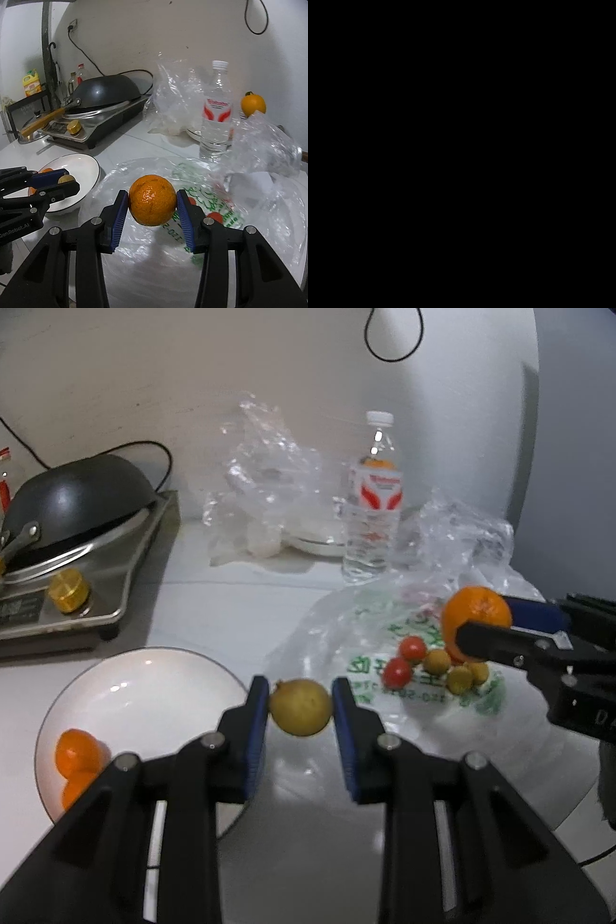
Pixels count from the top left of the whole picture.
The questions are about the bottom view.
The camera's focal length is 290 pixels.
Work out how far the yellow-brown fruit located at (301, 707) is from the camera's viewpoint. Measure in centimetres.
11 cm.
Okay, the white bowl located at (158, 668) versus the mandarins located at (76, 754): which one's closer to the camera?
The mandarins.
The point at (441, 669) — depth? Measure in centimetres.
25 cm.
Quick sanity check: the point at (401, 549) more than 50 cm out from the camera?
Nope.
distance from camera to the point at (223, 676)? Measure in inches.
8 in.
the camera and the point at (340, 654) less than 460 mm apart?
Yep.
